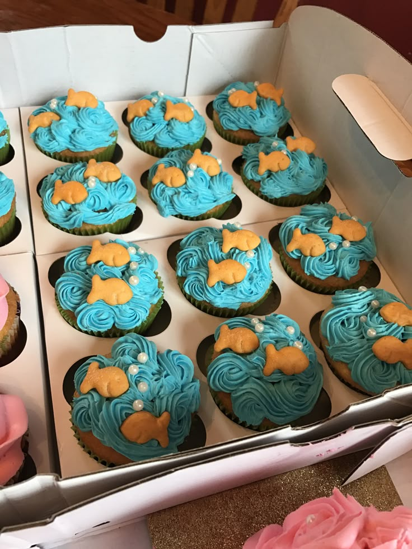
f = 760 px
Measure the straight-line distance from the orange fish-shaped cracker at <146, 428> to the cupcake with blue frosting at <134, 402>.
About 16 mm apart.
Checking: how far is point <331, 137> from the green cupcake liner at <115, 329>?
I get 217 mm.
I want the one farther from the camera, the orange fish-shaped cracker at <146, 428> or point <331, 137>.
That would be point <331, 137>.
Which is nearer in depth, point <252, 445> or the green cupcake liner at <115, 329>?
Looks like point <252, 445>.
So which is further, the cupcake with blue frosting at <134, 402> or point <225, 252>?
Point <225, 252> lies farther out.
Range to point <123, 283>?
About 436 mm from the camera.
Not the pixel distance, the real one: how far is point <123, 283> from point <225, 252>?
I get 68 mm.
